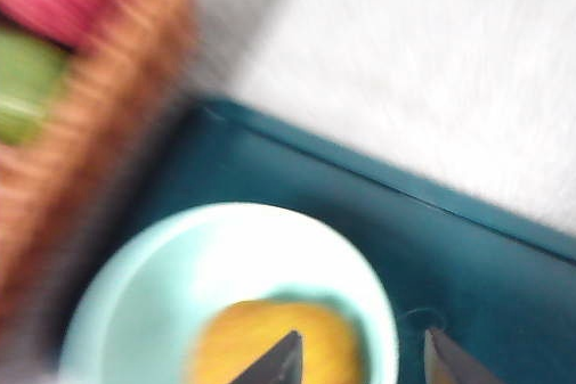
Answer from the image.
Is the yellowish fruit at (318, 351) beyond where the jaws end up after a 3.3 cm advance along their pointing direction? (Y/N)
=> Y
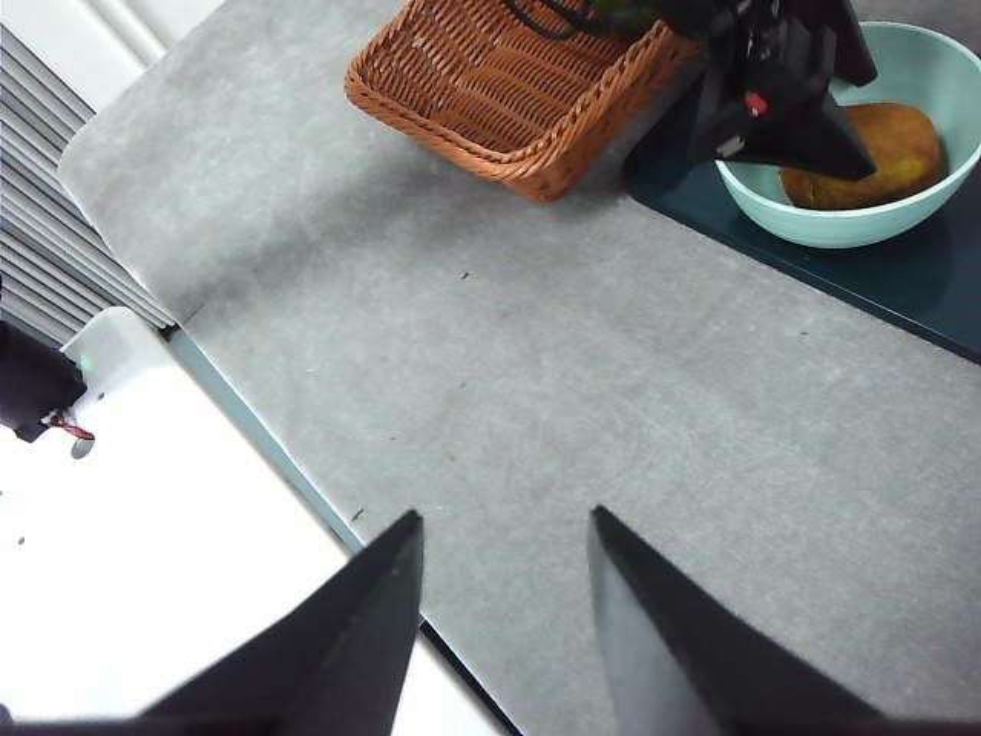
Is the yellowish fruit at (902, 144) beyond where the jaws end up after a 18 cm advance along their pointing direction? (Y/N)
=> Y
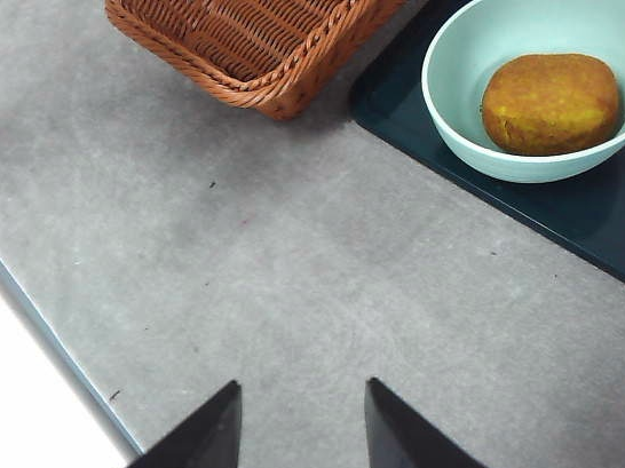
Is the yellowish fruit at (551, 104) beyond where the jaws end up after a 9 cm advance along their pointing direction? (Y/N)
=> Y
